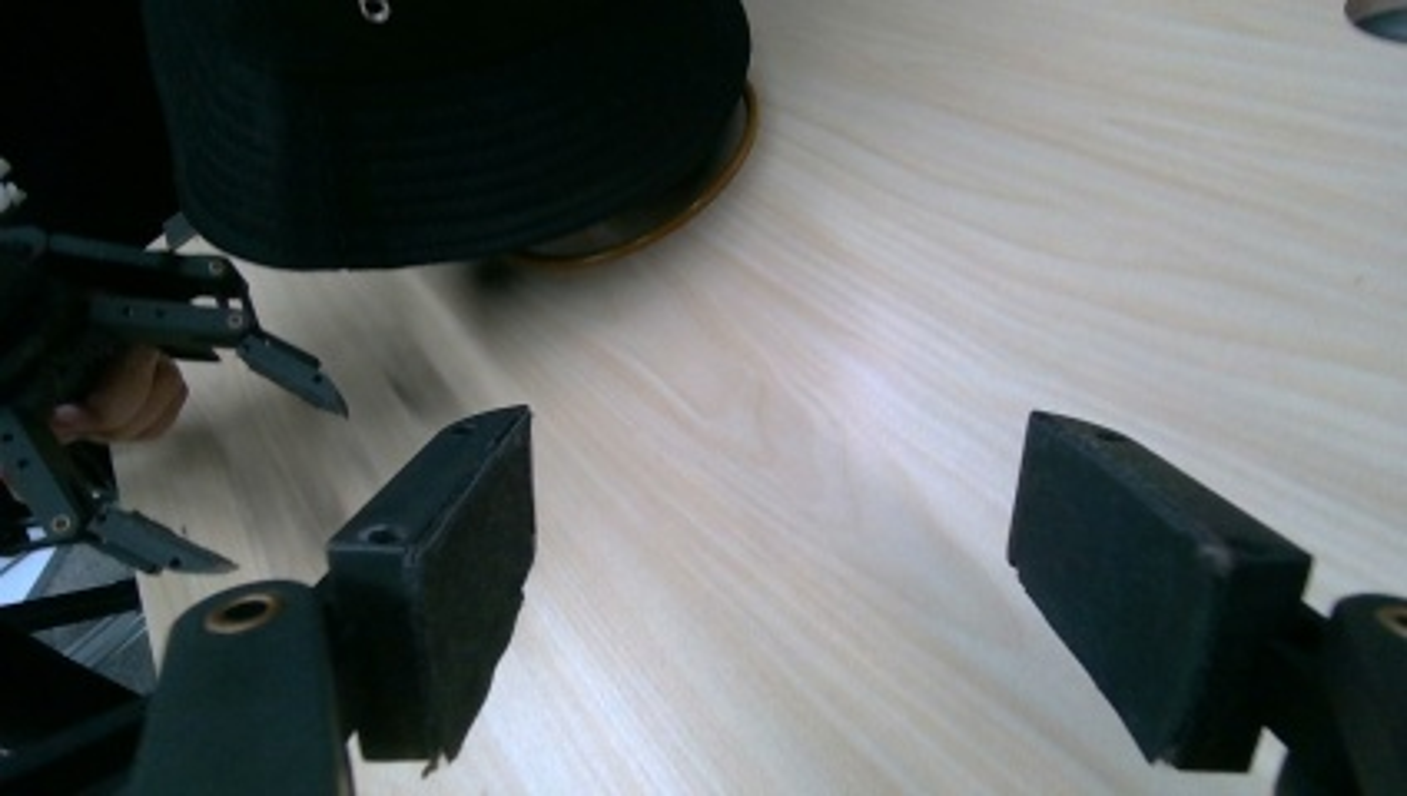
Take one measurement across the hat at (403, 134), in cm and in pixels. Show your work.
Real size ≈ 20.7 cm
Edge pixels: (170, 134), (721, 134)
Size in the image = 721 - 170 = 551 px
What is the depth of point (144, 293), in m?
0.266
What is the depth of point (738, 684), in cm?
21.7
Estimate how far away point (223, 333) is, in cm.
26.3
